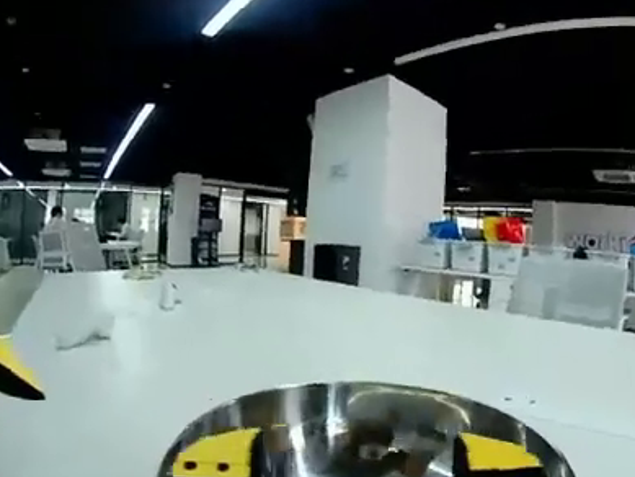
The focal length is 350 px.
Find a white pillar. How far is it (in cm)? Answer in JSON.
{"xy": [381, 142], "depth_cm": 291.4}
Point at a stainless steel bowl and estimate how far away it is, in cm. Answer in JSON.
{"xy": [359, 453], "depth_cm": 19.5}
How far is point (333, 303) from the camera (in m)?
1.03
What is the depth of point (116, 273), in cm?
134.2
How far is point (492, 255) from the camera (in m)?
2.32
